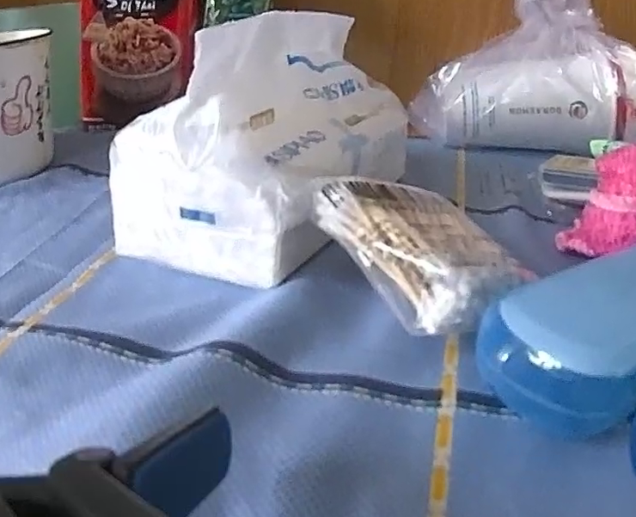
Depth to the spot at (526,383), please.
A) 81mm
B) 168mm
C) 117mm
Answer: B
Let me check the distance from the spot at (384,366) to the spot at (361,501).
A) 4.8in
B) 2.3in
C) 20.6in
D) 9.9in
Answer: B
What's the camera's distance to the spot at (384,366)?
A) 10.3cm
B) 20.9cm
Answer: B
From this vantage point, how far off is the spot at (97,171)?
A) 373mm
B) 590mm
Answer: A
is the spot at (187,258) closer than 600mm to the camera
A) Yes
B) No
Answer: A
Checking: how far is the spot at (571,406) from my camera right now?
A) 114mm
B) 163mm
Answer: B
